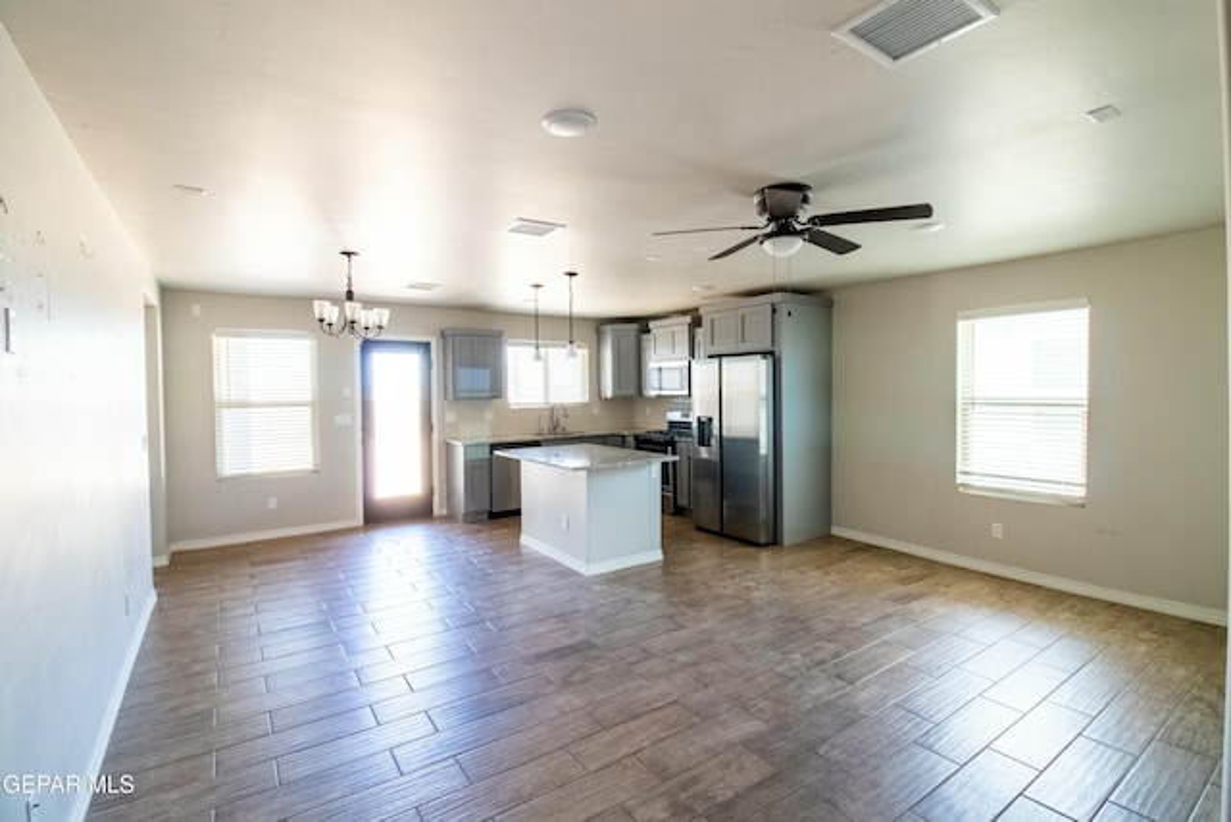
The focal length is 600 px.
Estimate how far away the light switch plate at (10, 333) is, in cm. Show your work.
Endpoints: (8, 307), (9, 353)
Actual span ≈ 12.9 cm
Span in the image = √((9 - 8)² + (353 - 307)²) = 46 px
Depth = focal length × actual span / span in the image = 600 × 12.9 / 46 = 168.3 cm
